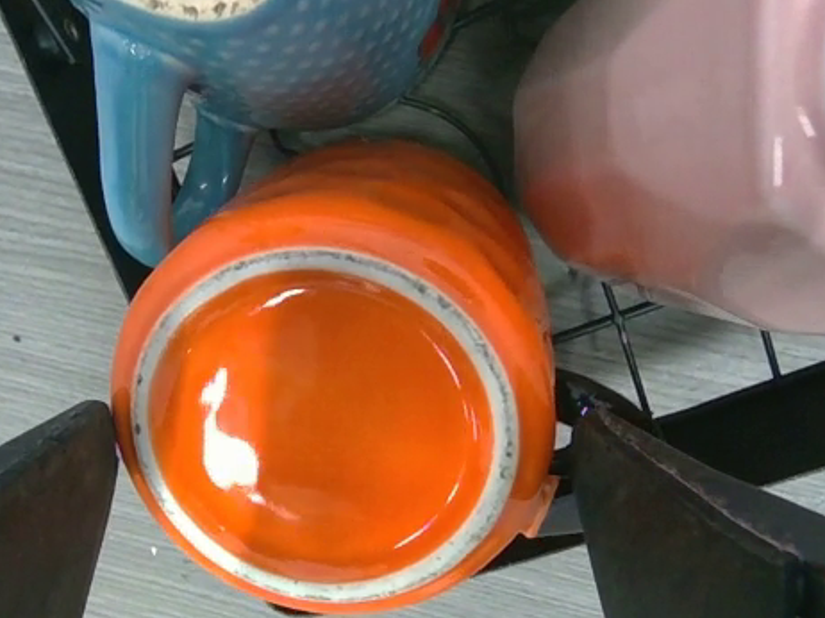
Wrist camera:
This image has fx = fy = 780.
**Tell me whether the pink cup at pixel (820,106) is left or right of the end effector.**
right

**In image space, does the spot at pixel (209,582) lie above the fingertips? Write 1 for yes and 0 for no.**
0

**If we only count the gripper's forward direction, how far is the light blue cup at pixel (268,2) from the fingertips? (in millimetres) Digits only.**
25

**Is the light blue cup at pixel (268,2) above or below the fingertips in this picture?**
above

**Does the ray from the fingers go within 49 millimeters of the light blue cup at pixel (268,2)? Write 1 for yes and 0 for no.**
0

